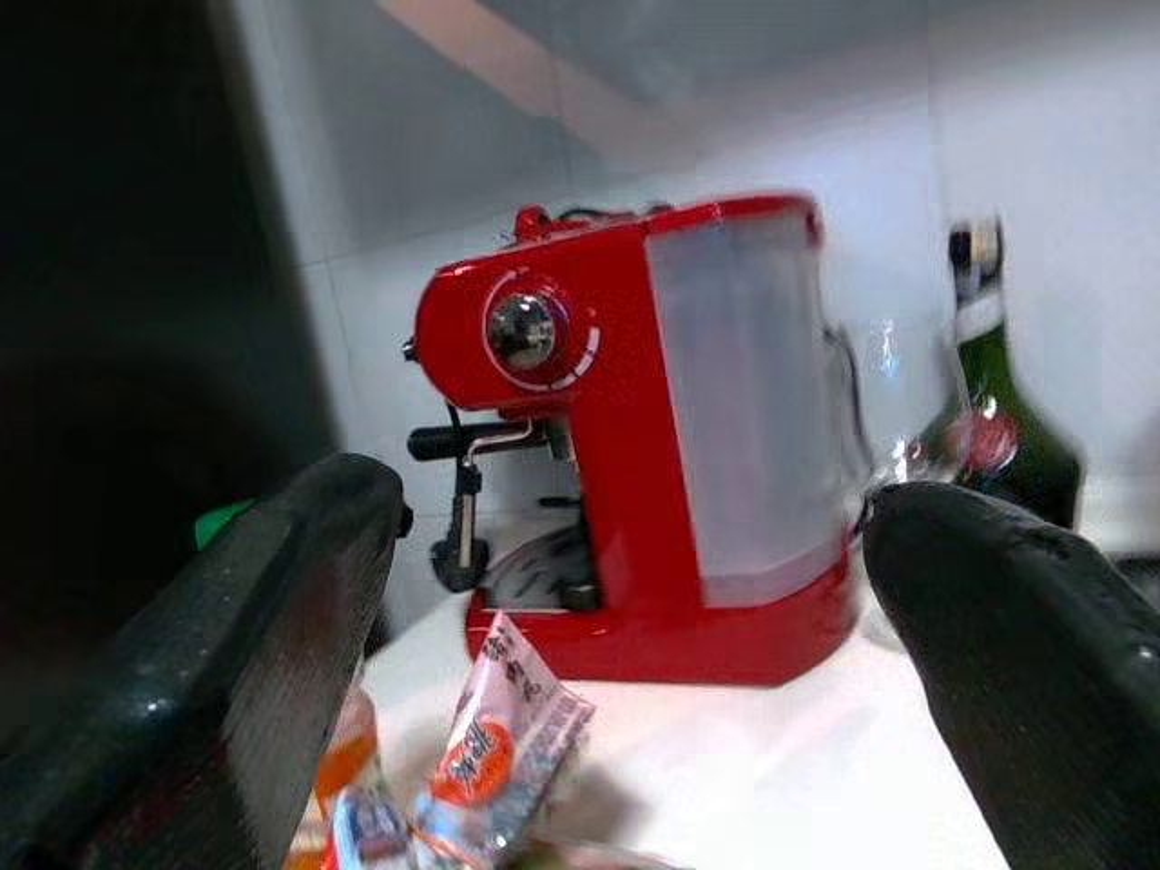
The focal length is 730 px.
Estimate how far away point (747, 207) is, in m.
0.377
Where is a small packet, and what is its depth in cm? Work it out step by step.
Location: (501, 744)
Edge pixels: (451, 736), (553, 782)
Size in pixels = √((553 − 451)² + (782 − 736)²) = 112 px
True size ≈ 3.7 cm
Depth = focal length × true size / size in pixels = 730 × 3.7 / 112 = 24.1 cm
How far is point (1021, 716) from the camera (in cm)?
7.1
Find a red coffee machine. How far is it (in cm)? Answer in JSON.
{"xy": [637, 437], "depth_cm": 39.6}
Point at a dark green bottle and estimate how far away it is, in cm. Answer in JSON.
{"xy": [988, 399], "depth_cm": 42.9}
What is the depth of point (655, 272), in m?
0.375
